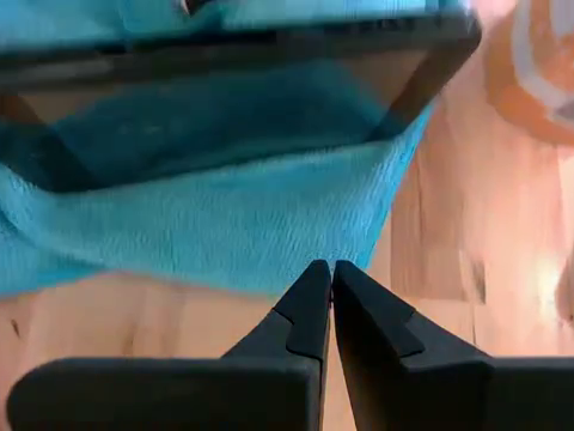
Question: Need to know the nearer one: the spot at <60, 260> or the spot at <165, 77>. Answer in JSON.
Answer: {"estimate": "spot at <165, 77>"}

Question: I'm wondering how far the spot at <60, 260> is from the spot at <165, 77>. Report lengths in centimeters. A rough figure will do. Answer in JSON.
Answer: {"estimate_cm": 8}

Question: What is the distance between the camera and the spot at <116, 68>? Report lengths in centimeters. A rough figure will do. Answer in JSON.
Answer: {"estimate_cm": 10}

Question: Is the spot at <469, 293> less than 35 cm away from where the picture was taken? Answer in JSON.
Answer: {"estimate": true}

